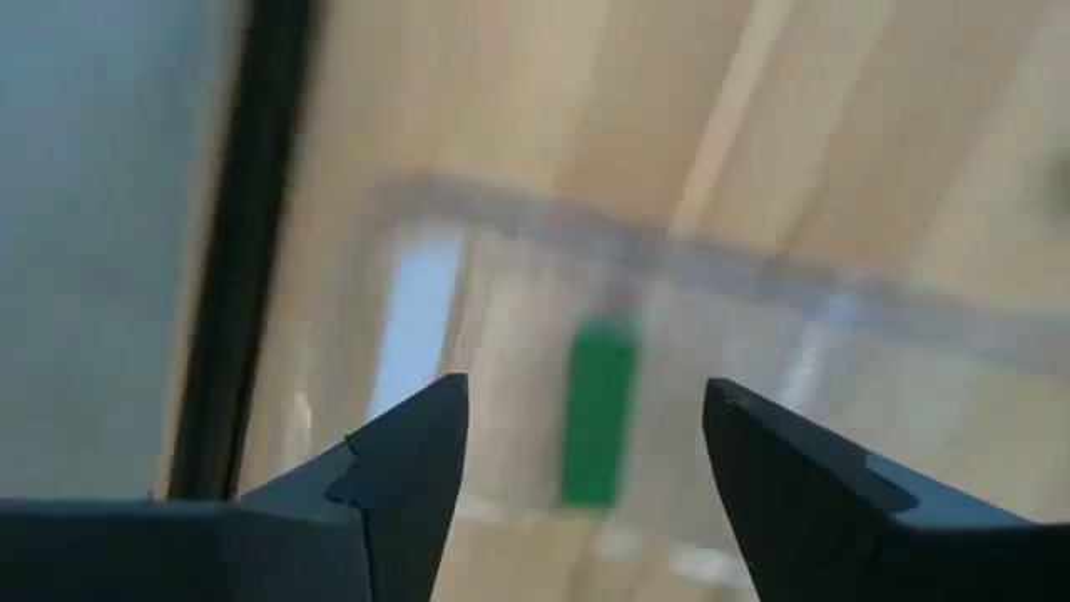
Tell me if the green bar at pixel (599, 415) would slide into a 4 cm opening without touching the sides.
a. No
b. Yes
b
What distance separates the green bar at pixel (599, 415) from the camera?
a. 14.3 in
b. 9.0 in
b
